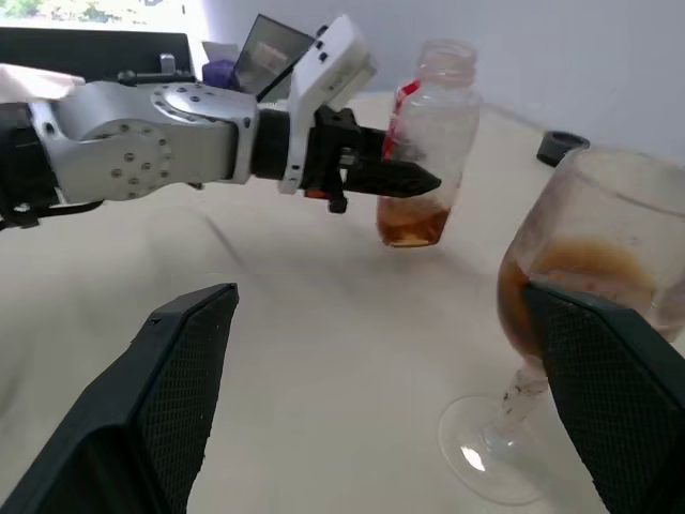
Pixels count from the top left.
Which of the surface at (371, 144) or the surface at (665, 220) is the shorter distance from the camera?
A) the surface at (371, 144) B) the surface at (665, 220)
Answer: B
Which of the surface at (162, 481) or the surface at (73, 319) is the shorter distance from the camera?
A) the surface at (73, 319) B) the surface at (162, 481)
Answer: B
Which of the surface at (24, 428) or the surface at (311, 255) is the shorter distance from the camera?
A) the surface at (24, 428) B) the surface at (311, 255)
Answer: A
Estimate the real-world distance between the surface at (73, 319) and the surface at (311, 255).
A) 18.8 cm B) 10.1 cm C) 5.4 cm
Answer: A
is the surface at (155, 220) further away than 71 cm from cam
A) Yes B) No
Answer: B
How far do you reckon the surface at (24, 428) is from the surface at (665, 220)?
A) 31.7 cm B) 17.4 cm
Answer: A
